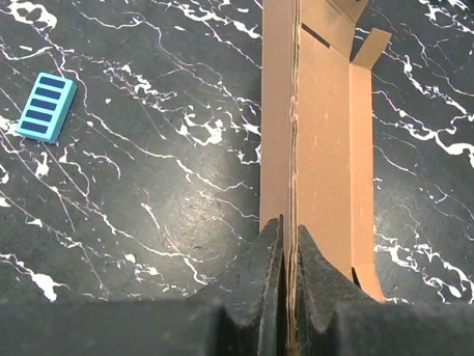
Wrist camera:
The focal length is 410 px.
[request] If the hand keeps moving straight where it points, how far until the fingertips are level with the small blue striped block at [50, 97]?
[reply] Roughly 0.201m.
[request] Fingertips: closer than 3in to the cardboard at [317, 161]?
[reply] No.
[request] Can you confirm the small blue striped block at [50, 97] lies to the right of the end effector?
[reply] No.
